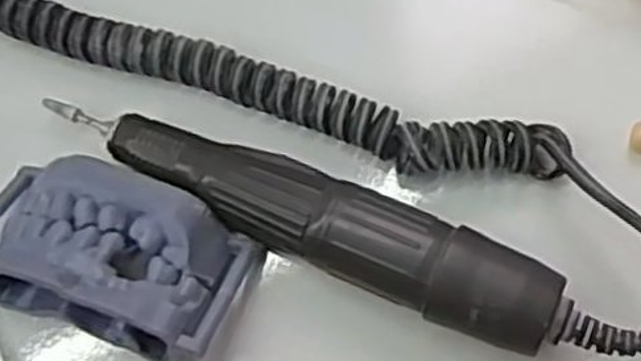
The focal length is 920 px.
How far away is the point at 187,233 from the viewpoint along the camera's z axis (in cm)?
27.7

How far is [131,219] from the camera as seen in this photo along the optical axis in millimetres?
280

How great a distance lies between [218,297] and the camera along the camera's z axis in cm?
27.8

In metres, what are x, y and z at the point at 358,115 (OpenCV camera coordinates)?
(0.012, -0.020, 0.287)

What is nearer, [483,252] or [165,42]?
[483,252]

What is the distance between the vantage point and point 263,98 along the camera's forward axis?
296mm

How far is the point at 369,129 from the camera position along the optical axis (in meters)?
0.287

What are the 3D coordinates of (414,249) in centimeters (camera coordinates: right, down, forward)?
(2.7, 2.0, 26.2)

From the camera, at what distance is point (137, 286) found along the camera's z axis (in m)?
0.272

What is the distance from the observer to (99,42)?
0.303 metres

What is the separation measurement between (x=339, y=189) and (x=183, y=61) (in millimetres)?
68

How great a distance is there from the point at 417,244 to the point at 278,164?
0.051 metres

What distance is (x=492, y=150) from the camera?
0.915 feet

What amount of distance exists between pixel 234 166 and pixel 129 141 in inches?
1.41

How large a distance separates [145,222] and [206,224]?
0.017 m

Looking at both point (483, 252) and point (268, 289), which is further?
point (268, 289)

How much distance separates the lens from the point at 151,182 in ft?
0.941

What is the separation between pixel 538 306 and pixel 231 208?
94mm

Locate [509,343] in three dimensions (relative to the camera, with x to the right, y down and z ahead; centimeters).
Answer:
(5.3, 4.6, 25.5)

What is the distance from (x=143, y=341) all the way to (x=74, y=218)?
0.041 metres
